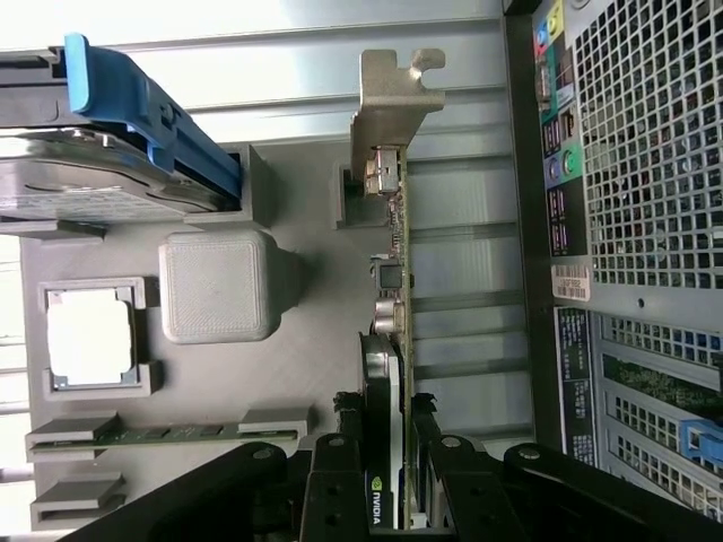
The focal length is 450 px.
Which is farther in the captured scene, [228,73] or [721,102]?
[228,73]

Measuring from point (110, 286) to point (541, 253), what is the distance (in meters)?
0.233

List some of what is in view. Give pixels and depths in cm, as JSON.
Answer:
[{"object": "silvery bracket", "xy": [390, 102], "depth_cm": 11.9}, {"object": "tray", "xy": [306, 374], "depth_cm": 25.4}, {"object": "gpu", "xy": [395, 272], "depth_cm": 15.2}]

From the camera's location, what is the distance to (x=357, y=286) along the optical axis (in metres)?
0.254

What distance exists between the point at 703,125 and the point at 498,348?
15.5 centimetres

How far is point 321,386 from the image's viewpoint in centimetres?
25.4

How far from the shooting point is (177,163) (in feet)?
0.470

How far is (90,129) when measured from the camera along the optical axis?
10.3 centimetres

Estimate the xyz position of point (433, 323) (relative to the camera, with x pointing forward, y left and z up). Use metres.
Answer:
(0.260, -0.042, -0.027)

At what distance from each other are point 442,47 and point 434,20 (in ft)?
0.053

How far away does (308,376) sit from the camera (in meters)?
0.254

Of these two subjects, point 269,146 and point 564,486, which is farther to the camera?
point 269,146

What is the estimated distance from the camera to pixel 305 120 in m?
0.256

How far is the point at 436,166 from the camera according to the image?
0.257 m

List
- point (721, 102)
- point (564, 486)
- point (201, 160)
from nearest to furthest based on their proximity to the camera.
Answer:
1. point (564, 486)
2. point (721, 102)
3. point (201, 160)

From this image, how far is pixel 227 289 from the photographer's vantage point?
111 millimetres

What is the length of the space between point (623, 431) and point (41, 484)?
12.58 inches

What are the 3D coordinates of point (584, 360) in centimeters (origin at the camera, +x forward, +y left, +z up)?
(24.3, -12.3, -4.6)
